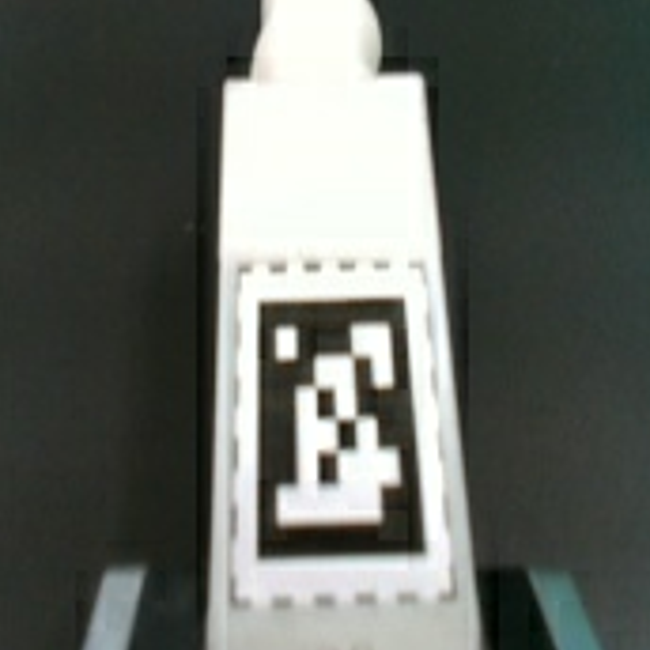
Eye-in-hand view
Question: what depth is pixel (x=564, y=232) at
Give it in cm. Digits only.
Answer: 12.3

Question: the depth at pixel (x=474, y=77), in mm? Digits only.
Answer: 133

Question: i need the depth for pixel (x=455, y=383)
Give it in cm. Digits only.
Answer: 11.2

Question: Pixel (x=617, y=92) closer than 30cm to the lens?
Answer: yep

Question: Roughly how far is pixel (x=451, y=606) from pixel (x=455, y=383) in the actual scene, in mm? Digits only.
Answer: 45

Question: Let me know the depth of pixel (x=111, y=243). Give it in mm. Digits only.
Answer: 113

